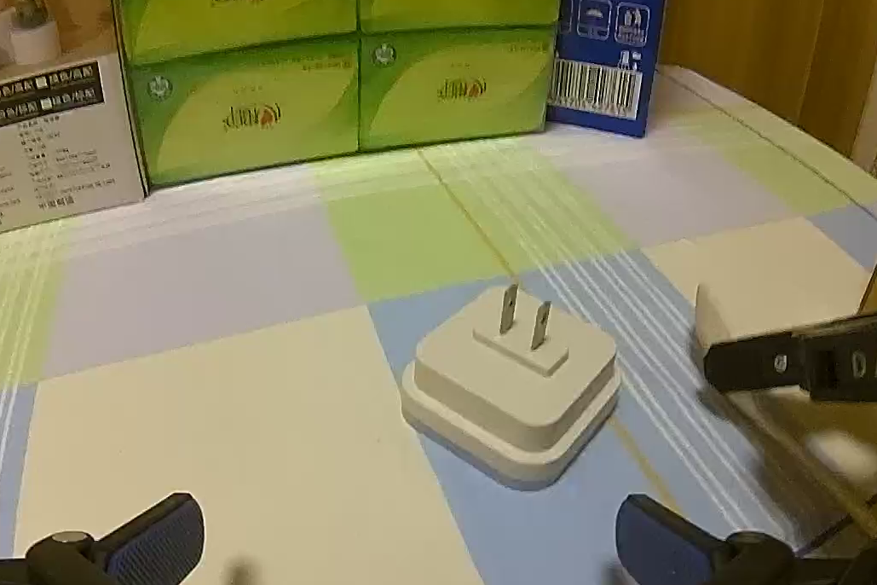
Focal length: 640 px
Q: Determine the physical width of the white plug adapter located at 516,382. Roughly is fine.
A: 6 centimetres
